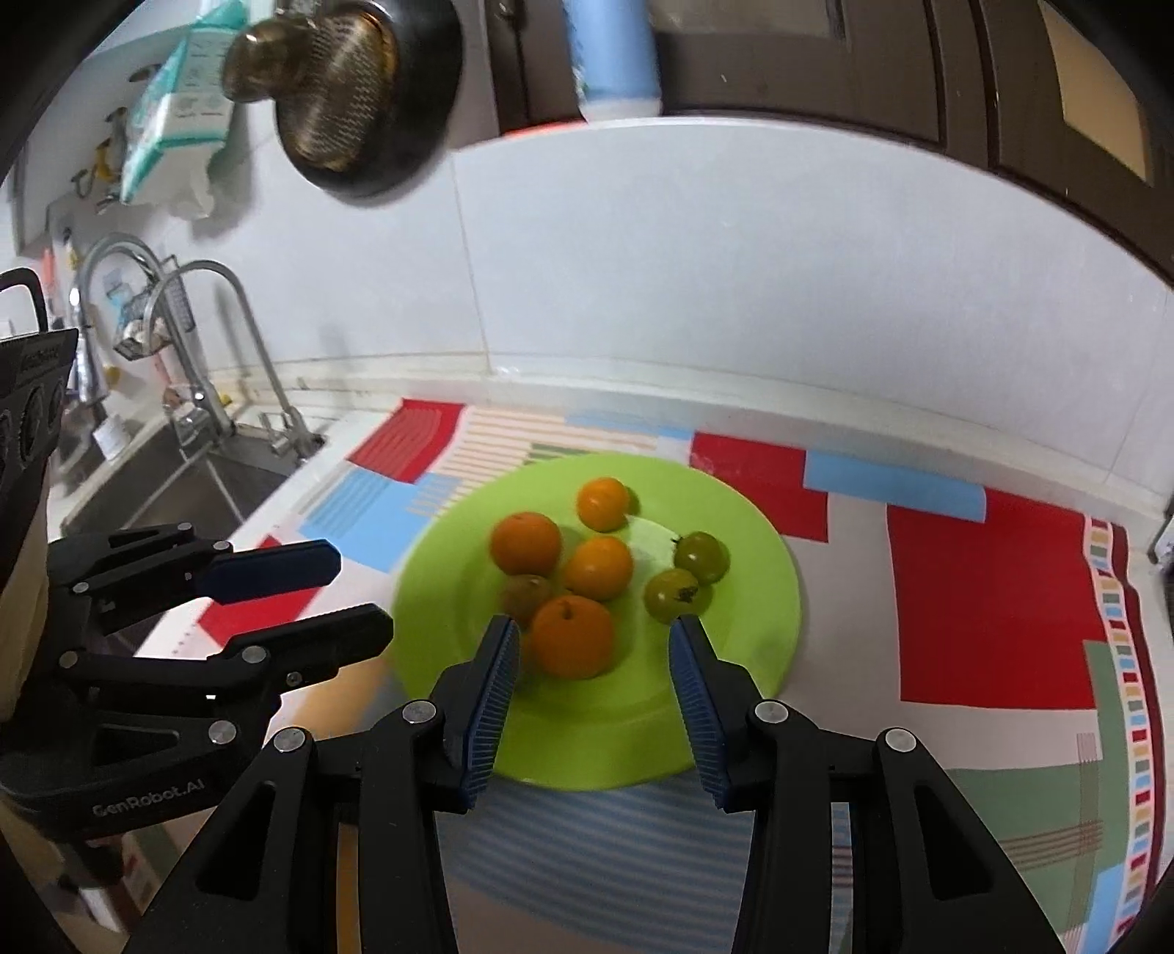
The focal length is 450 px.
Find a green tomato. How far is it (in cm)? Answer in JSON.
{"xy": [703, 555], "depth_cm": 23.2}
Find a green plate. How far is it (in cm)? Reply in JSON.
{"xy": [613, 730], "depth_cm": 18.0}
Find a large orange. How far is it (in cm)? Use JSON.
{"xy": [572, 634], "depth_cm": 19.2}
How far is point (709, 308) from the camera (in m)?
0.287
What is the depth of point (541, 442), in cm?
35.7
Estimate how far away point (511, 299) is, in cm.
33.5
